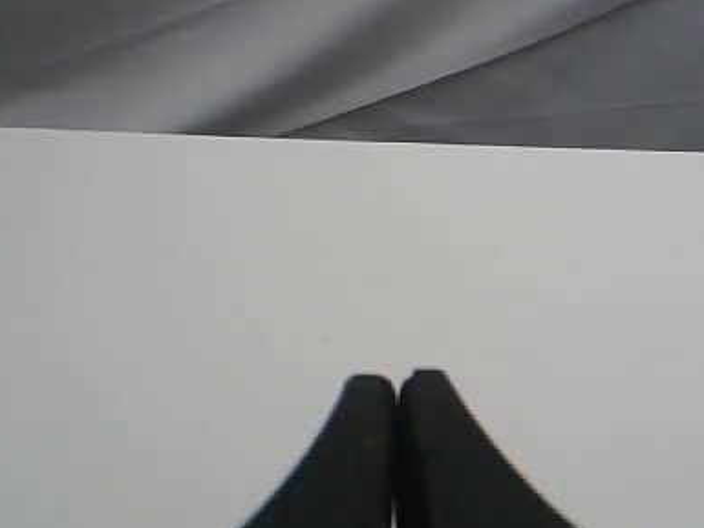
<question>Could you estimate how far the spot at x=522, y=117 is from the camera?
A: 727 millimeters
B: 1243 millimeters</question>
<answer>B</answer>
<question>distance from the spot at x=703, y=201 to the spot at x=584, y=262?
A: 123 millimeters
B: 83 millimeters
C: 56 millimeters</question>
<answer>A</answer>
<question>From where this photo was taken, how far away is the spot at x=176, y=514?
A: 866 millimeters
B: 180 millimeters
C: 395 millimeters</question>
<answer>C</answer>
<question>Is the spot at x=584, y=262 more than 200 millimeters from where the picture was taken?
A: No
B: Yes</question>
<answer>B</answer>
<question>what is distance of the spot at x=59, y=53 to the camera
A: 1194 millimeters
B: 676 millimeters</question>
<answer>A</answer>
<question>Depth comparison between the spot at x=580, y=236 and the spot at x=116, y=494: which is farther?
A: the spot at x=116, y=494
B: the spot at x=580, y=236</question>
<answer>B</answer>
<question>For this image, determine the depth of the spot at x=703, y=201.
A: 611 millimeters
B: 119 millimeters
C: 205 millimeters
D: 353 millimeters</question>
<answer>A</answer>
<question>How far is the spot at x=59, y=53 to the spot at x=580, y=236?
A: 416 millimeters
B: 290 millimeters
C: 854 millimeters
D: 596 millimeters</question>
<answer>C</answer>
